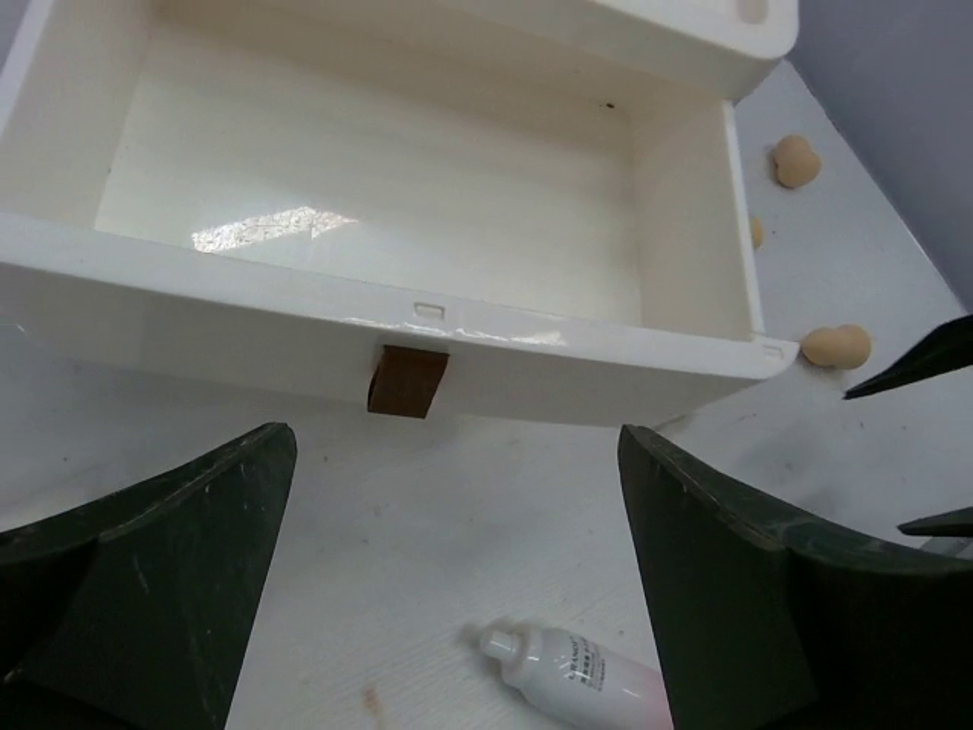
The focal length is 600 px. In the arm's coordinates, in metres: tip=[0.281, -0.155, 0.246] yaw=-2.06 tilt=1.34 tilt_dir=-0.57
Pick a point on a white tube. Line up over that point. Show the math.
White tube: at (575, 680)
Spot straight below the gripper: (339, 559)
Error right in the picture ≈ 0.127 m
Error up in the picture ≈ -0.063 m
Picture right, in the arm's axes = (cos(yaw), sin(yaw)) = (cos(-2.06), sin(-2.06)) = (-0.470, -0.883)
Picture up, in the arm's axes = (-sin(yaw), cos(yaw)) = (0.883, -0.470)
Move = error right × picture right + error up × picture up = 0.127 × (-0.470, -0.883) + (-0.063) × (0.883, -0.470) = (-0.115, -0.083) m
Target = tip + move = (0.281, -0.155) + (-0.115, -0.083) = (0.166, -0.238) m
Distance to move = √((-0.115)² + (-0.083)²) = 0.142 m
Already lined up (within 0.02 m)? 0.142 ≥ 0.02, so no
